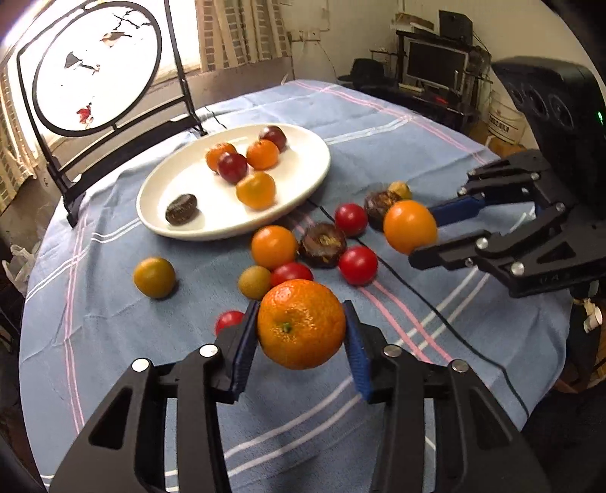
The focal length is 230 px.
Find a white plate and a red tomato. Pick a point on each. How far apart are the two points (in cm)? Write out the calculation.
White plate: pixel (302, 168), depth ≈ 28.9 cm
Red tomato: pixel (358, 264), depth ≈ 17.1 cm
Offset in the image plane ≈ 12.3 cm
Depth offset = 28.9 - 17.1 = 11.8 cm
Straight-line distance = sqrt(offset in the image plane^2 + depth offset^2) = sqrt(12.3^2 + 11.8^2) = 17.0 cm
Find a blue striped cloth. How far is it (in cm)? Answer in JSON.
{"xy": [302, 432], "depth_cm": 11.4}
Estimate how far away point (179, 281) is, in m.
0.20
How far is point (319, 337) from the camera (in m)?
0.09
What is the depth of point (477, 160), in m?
0.29
